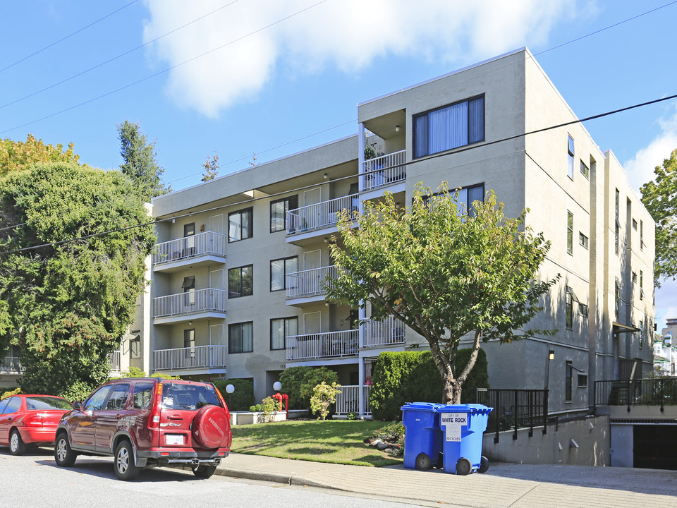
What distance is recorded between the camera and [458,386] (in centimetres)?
1527

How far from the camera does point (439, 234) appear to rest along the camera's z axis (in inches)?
595

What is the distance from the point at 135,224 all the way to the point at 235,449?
1275cm

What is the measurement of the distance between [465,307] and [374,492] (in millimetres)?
5043

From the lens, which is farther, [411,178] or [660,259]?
[660,259]

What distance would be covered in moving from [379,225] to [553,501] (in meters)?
7.53

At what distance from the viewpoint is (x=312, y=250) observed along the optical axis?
29.2 m

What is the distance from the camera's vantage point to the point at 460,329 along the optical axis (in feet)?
49.5

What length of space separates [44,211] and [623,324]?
2549 cm

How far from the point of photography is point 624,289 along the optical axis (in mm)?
33391

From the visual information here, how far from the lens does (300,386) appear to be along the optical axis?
2560 centimetres

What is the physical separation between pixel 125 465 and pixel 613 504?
7.85m

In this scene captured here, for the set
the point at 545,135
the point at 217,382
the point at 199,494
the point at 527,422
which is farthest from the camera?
the point at 217,382

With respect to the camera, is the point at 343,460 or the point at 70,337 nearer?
the point at 343,460

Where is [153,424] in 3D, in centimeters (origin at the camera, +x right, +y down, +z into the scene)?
(-309, 285, 1148)

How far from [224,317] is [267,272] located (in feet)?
10.8

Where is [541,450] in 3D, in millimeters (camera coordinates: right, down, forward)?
(5406, 5236, 18307)

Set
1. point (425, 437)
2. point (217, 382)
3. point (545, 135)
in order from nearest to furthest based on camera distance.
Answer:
point (425, 437)
point (545, 135)
point (217, 382)

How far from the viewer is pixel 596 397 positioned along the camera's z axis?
27.2 m

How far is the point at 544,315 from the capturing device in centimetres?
2209

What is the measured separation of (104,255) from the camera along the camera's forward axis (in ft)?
82.2

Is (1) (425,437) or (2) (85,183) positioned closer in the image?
(1) (425,437)

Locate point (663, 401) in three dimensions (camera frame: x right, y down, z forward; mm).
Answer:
(12794, 5807, 26986)
